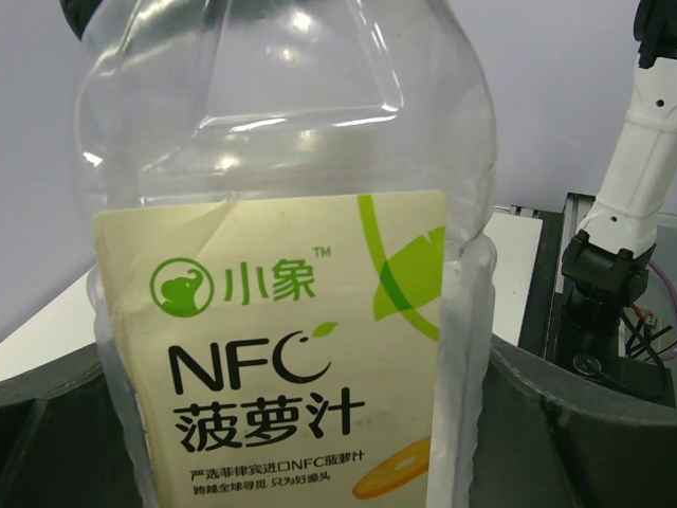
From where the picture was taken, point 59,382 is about 81mm away.
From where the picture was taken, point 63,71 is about 690mm away.
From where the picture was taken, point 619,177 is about 452mm away.
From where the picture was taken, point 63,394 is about 77mm away.
